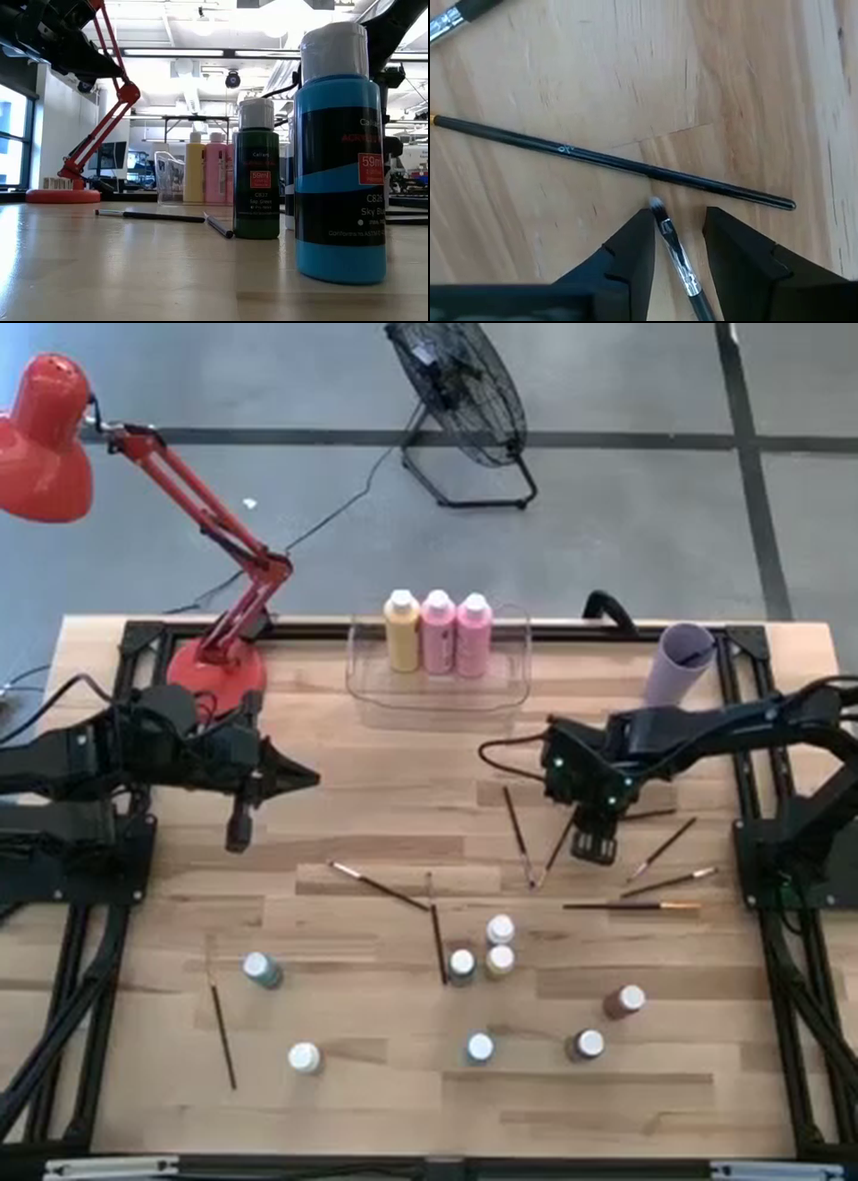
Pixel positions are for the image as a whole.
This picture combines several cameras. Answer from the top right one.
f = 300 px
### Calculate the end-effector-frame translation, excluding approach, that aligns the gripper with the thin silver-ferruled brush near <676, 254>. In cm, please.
left: 0.3 cm / down: 1.3 cm

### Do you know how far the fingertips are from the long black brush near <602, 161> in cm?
3.6 cm

